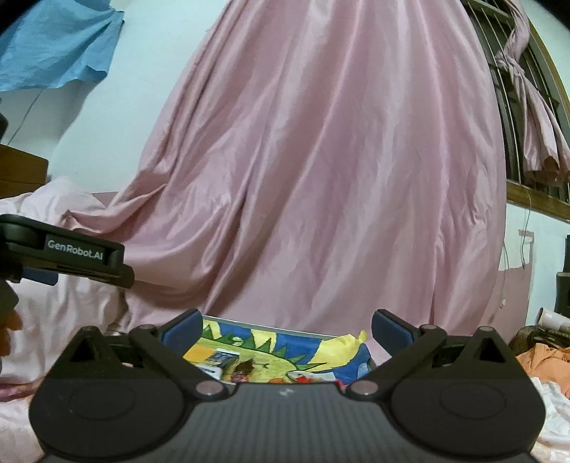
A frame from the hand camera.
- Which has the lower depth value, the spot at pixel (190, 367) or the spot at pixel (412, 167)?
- the spot at pixel (190, 367)
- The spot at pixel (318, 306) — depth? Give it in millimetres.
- approximately 633 millimetres
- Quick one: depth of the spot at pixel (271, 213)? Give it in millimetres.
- approximately 676 millimetres
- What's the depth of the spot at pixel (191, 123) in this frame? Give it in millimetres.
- approximately 603 millimetres
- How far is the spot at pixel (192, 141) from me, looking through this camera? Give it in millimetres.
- approximately 600 millimetres
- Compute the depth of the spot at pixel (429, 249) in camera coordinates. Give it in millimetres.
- approximately 669 millimetres
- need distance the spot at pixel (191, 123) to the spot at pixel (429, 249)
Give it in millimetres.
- approximately 732 millimetres
